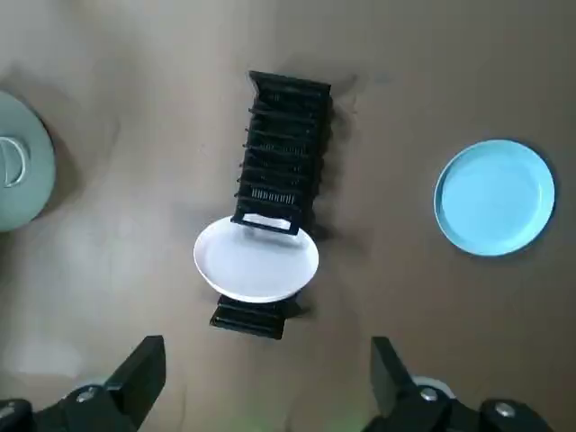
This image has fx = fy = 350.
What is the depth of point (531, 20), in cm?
52.7
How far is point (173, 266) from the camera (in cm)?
64.0
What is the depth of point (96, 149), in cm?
61.9
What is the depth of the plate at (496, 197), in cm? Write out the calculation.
True size ≈ 18.7 cm
Edges: (434, 198), (555, 198)
Size in pixels = 555 − 434 = 121 px
Depth = focal length × true size ÷ size in pixels = 350 × 18.7 ÷ 121 = 54.1 cm
